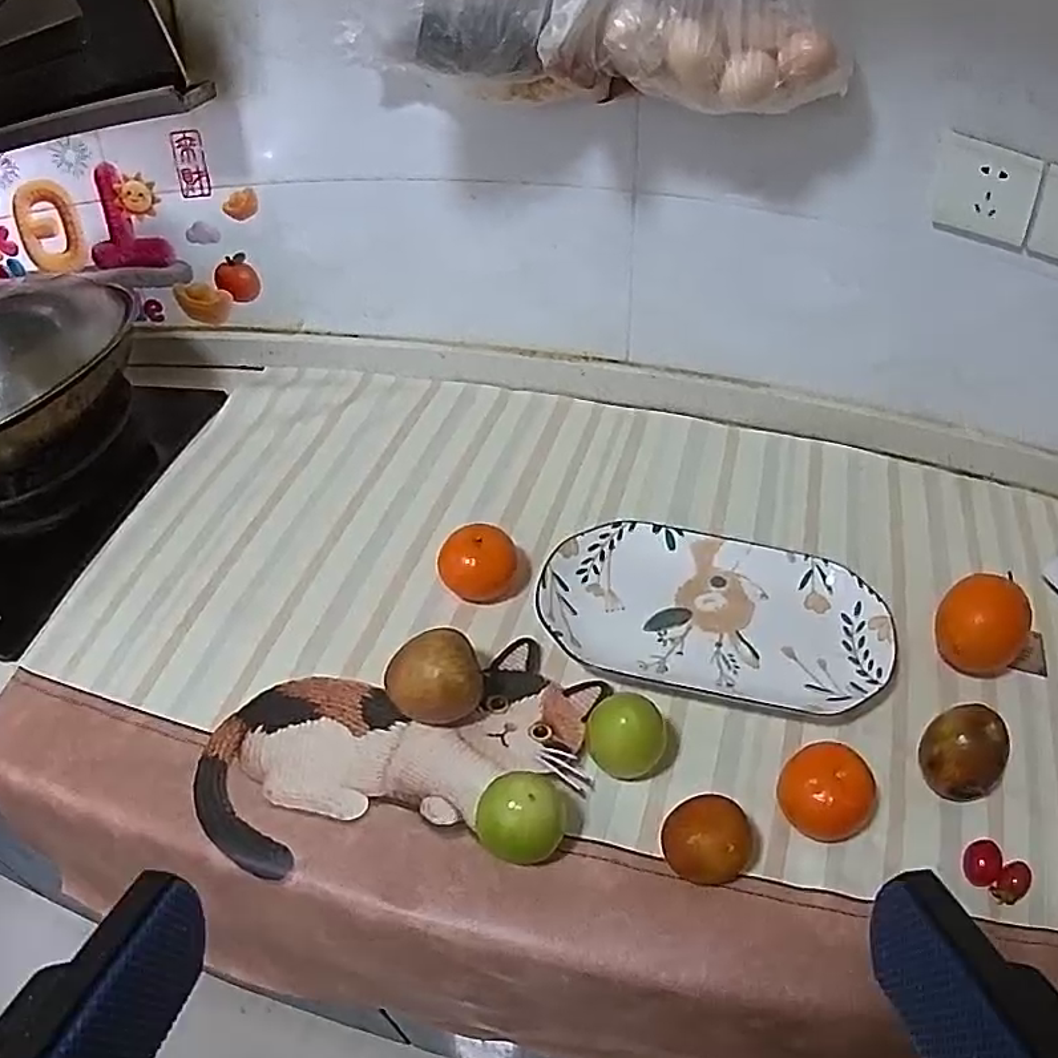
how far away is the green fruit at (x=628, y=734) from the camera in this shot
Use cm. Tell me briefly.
The camera is 51.6 centimetres from the green fruit at (x=628, y=734).
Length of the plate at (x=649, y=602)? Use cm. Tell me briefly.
Looks like 28.6 centimetres.
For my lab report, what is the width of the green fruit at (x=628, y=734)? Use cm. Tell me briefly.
Around 5.3 centimetres across.
